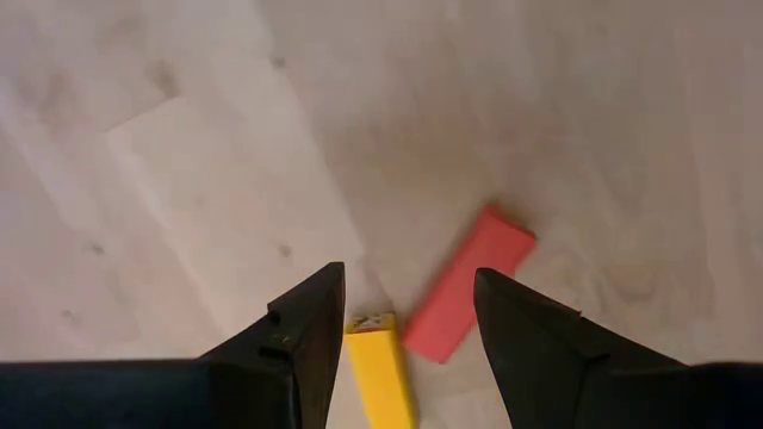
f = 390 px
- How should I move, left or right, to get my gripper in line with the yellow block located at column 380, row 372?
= left
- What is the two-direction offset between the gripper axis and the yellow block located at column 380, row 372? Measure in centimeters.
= left: 1.2 and down: 8.0
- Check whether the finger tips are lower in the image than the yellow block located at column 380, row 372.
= no
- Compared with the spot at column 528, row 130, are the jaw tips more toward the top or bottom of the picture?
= bottom
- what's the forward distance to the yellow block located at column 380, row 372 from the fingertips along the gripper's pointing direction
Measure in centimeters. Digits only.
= 5.5
